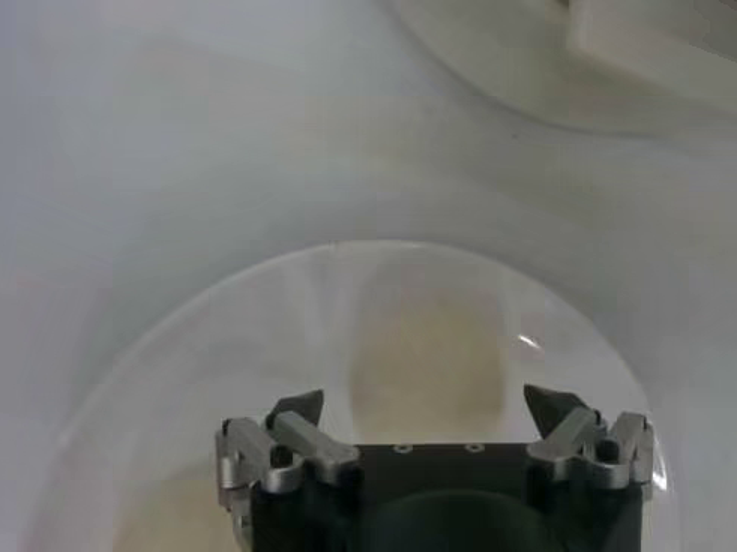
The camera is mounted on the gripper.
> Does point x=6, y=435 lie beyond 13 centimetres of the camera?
yes
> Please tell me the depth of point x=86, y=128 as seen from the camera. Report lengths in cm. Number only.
24.4
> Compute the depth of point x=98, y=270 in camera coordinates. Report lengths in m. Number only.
0.243
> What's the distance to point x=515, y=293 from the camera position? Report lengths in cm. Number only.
24.6
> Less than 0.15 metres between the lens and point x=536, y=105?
no
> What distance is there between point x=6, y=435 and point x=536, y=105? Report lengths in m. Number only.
0.310
